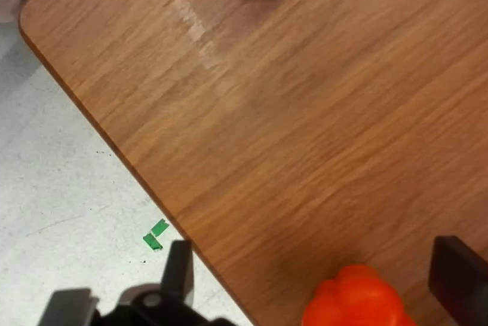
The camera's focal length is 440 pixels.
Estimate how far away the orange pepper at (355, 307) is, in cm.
19.4
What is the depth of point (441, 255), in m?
0.15
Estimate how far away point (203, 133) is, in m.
0.24
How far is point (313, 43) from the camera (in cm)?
22.4
